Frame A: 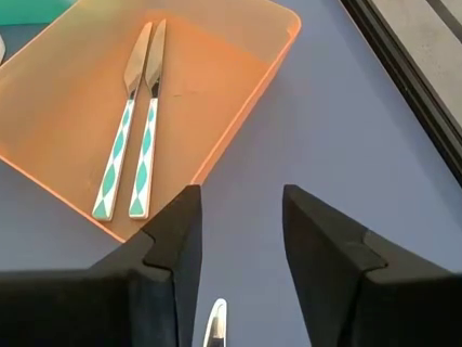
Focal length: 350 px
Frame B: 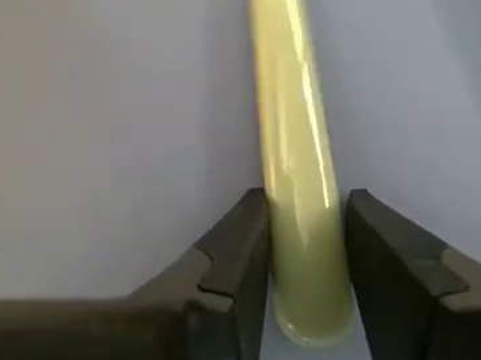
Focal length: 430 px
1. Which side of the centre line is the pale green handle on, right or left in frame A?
Left.
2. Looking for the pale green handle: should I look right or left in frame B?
Right.
